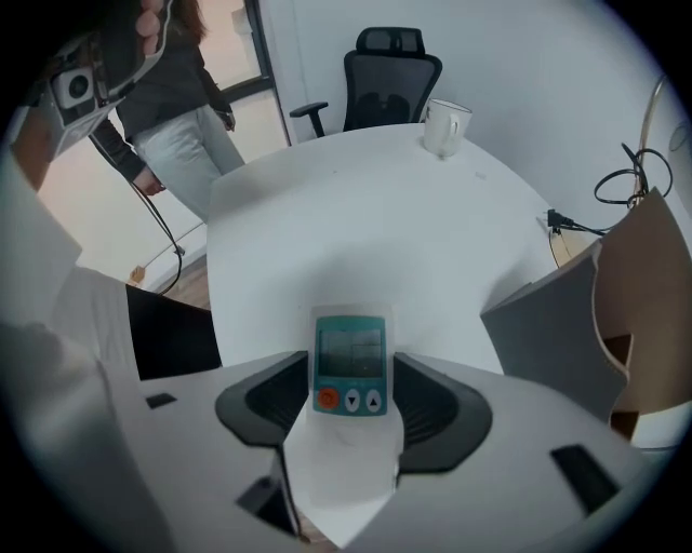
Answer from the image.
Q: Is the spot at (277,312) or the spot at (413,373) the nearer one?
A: the spot at (413,373)
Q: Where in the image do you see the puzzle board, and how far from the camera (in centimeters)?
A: I can't spot any puzzle board.
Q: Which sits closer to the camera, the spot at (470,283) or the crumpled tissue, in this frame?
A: No crumpled tissue in view, so I can't say.
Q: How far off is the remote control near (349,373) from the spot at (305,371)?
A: around 3.0 centimetres
